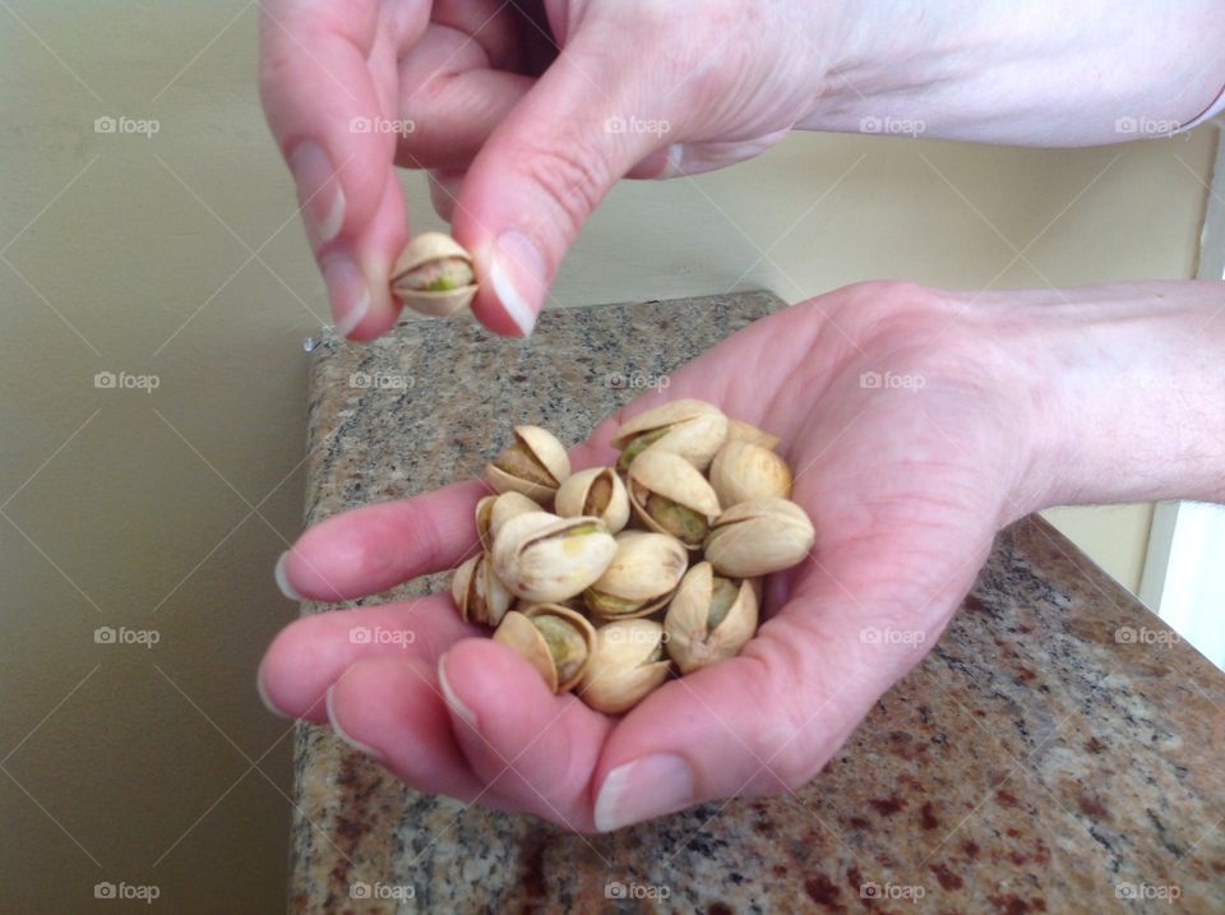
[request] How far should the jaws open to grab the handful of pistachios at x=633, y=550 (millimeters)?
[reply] About 59 millimeters.
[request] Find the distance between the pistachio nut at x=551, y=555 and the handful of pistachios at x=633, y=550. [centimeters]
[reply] Somewhere around 1.7 centimeters.
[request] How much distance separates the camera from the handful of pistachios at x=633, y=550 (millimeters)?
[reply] Around 276 millimeters.
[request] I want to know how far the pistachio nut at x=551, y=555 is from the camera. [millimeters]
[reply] Roughly 265 millimeters.
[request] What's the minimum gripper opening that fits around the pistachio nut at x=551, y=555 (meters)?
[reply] I'd estimate 0.015 meters.
